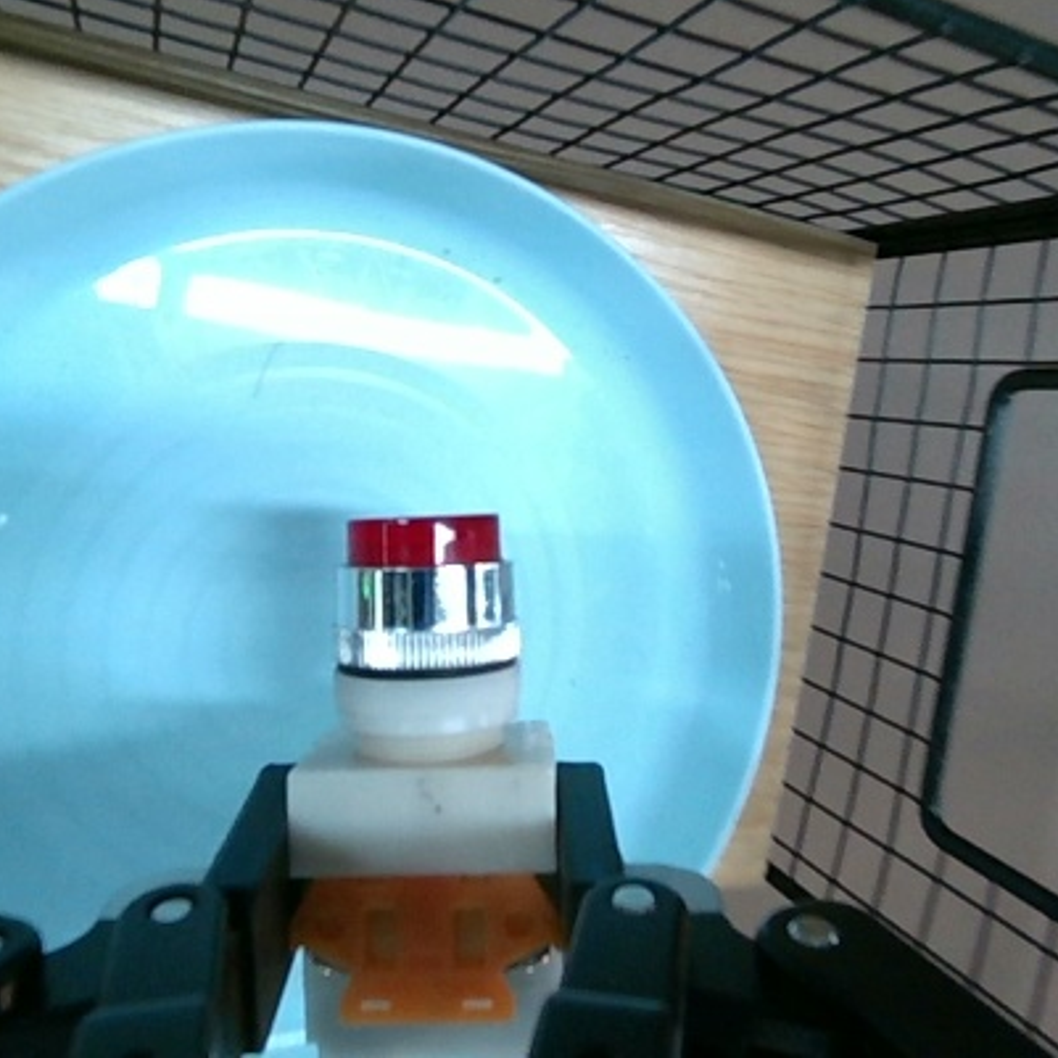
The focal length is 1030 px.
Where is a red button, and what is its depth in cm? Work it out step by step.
Pixel: (468, 536)
Endpoints: (348, 544), (496, 538)
Apparent size = sqrt((496 - 348)^2 + (544 - 538)^2) = 148 px
Real size: about 2.1 cm
Depth = focal length * real size / apparent size = 1030 * 2.1 / 148 = 14.6 cm
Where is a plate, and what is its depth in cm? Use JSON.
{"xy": [9, 616], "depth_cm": 19.8}
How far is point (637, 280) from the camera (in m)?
0.220
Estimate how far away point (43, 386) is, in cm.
19.4
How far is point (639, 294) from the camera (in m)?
0.222
